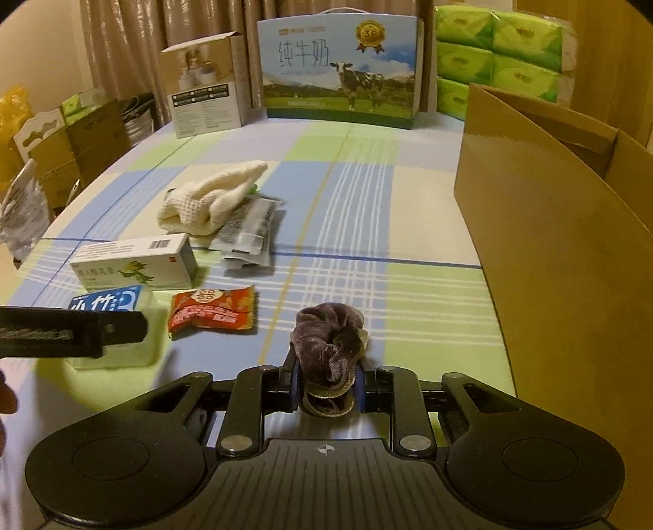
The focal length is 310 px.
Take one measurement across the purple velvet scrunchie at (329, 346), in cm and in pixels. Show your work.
Real size: about 5.3 cm
Edge pixels: (322, 303), (343, 415)
Size in pixels = sqrt((343 - 322)^2 + (415 - 303)^2) = 114 px
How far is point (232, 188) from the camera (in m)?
0.26
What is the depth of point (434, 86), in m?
0.51
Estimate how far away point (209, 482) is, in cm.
4.4
